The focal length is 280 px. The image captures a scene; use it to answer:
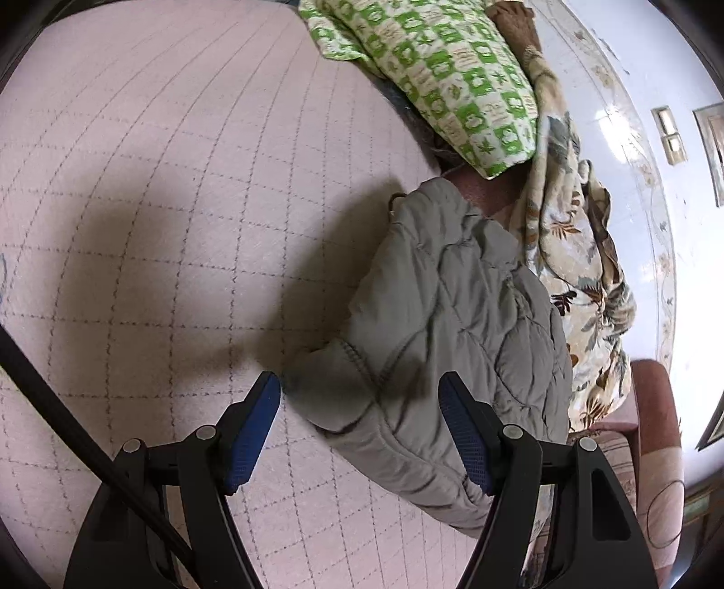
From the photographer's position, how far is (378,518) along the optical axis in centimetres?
17.8

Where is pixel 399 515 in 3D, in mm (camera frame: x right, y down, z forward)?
(35, 190, 195)

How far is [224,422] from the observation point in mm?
78

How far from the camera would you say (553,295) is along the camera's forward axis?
0.47 metres

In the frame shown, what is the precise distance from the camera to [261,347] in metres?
0.15

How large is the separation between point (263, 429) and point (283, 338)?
0.08 m

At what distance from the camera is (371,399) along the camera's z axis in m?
0.13

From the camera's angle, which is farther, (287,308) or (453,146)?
(453,146)

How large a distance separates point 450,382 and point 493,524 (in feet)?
0.21

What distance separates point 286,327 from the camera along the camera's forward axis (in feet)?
0.56

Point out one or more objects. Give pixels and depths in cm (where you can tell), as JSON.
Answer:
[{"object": "grey quilted jacket", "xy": [452, 295]}, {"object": "white wall", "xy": [634, 135]}, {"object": "pink quilted bed cover", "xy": [180, 181], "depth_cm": 13.8}, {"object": "green checked cloth", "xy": [444, 68]}]

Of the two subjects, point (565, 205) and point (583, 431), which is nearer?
point (565, 205)

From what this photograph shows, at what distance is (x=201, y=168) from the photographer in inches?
5.91

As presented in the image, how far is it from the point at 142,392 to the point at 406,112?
1.730ft

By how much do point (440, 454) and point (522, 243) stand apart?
420 mm

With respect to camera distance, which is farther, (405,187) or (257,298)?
(405,187)

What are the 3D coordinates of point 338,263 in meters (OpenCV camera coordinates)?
(-0.018, -0.032, 0.221)

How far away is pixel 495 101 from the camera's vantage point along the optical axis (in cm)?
27.8
